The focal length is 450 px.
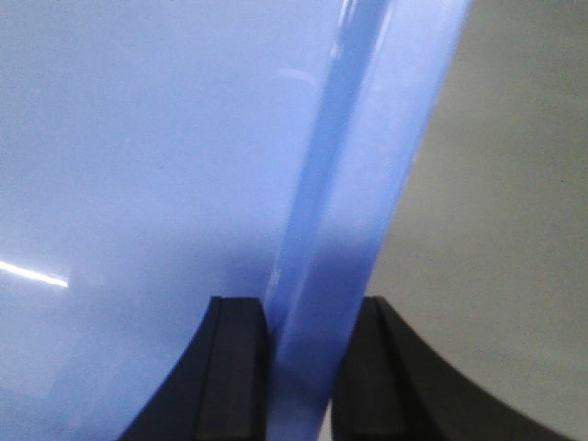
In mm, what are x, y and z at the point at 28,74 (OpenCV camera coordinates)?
(-80, -39, 139)

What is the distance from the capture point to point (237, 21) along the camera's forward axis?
0.430 feet

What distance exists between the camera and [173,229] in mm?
146

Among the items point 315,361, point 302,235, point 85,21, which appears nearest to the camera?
point 315,361

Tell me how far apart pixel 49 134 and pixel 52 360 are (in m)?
0.077

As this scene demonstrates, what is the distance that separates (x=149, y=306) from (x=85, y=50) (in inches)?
3.24

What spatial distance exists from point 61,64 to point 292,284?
0.319 ft

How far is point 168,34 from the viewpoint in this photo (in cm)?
13.3

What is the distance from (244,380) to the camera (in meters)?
0.078

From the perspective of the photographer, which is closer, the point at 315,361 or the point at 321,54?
the point at 315,361

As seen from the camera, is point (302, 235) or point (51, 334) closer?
point (302, 235)

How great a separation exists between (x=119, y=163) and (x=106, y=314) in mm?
52

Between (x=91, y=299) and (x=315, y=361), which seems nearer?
(x=315, y=361)

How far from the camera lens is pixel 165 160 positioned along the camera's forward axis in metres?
0.142

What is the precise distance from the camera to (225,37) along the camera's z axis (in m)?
0.132

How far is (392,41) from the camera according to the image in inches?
3.33

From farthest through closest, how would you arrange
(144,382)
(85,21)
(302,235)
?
(144,382) → (85,21) → (302,235)

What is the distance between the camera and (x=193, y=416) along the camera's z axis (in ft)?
0.229

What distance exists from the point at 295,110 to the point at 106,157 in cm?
6.1

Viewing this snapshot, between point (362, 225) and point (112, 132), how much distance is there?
0.291 ft

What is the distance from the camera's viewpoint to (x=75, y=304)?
0.499ft

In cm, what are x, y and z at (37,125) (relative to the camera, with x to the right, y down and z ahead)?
(-7.9, -2.5, 14.2)

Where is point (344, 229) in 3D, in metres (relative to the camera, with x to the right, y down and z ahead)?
(0.011, 0.005, 0.094)
